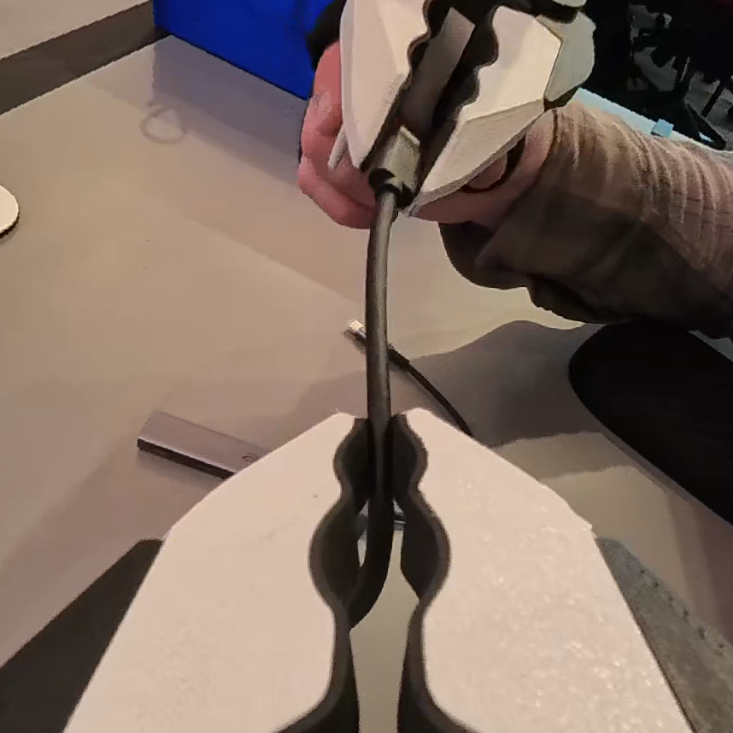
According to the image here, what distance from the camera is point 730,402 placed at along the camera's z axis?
0.451 m

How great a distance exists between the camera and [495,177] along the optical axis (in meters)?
0.330

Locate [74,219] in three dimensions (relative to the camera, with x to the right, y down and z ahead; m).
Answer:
(-0.176, -0.082, 0.440)

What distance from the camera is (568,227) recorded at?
1.280ft

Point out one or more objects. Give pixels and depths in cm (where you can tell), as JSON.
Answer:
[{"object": "flat grey hub", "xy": [184, 445], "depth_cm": 33.2}, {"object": "black USB-C cable", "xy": [375, 298]}]

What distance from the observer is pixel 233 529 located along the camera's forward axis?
0.306 ft

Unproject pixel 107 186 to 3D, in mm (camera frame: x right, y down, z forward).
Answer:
(-167, -108, 472)

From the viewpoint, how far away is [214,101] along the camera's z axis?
590mm

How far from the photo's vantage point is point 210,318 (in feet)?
1.341

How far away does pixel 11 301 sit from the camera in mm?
379

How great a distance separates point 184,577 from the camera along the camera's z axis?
0.085 meters
